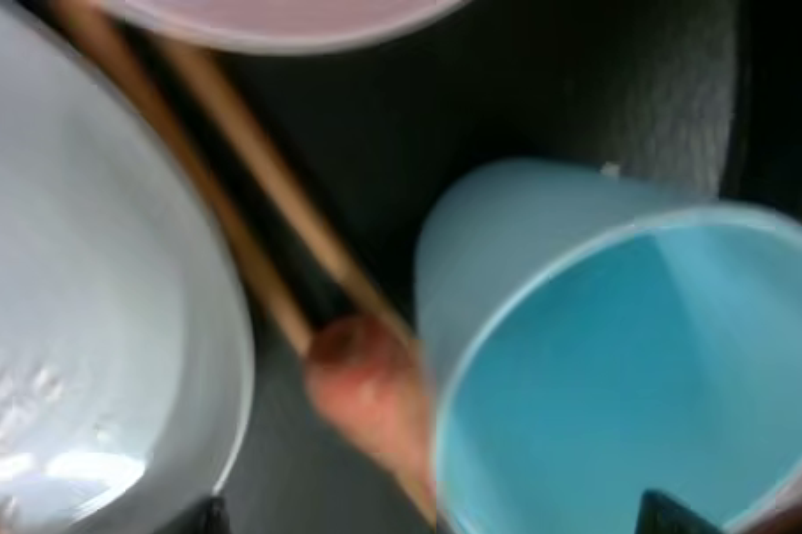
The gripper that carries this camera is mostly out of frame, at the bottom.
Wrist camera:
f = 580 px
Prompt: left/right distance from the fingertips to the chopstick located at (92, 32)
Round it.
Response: Left 8 cm.

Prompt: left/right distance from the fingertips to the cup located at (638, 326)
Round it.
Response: Right 5 cm.

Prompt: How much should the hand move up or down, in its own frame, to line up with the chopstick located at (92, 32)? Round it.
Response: Up 7 cm.

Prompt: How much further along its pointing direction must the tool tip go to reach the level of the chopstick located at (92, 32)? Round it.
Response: 7 cm.

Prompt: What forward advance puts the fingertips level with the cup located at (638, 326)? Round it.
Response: 6 cm.

